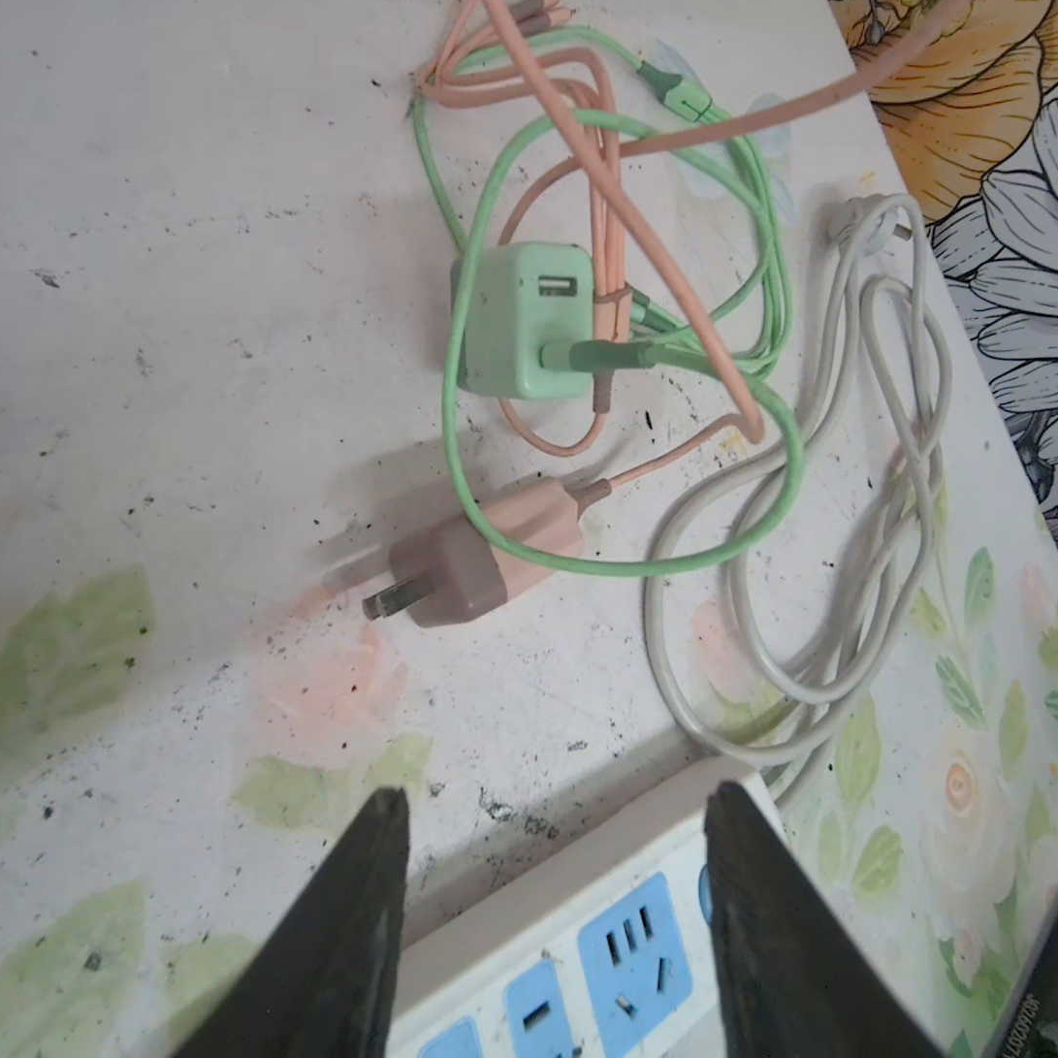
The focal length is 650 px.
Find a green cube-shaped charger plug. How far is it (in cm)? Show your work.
Pixel: (535, 284)
Edges: (469, 319), (593, 322)
Size in the image = √((593 - 469)² + (322 - 319)²) = 124 px
True size ≈ 3.9 cm
Distance from the camera = focal length × true size / size in the image = 650 × 3.9 / 124 = 20.4 cm
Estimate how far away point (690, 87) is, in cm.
32.5
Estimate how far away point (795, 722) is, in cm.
28.4
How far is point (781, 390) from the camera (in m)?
0.331
